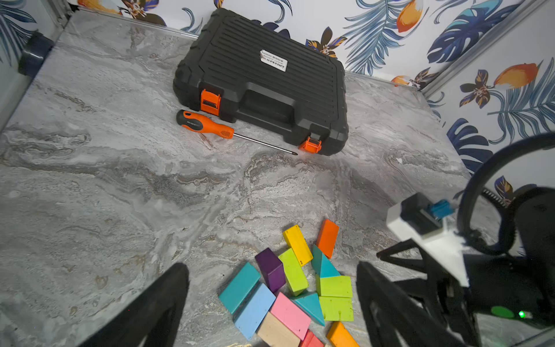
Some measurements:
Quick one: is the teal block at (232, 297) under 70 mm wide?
Yes.
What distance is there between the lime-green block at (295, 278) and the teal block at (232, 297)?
103 mm.
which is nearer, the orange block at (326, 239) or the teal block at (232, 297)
The teal block.
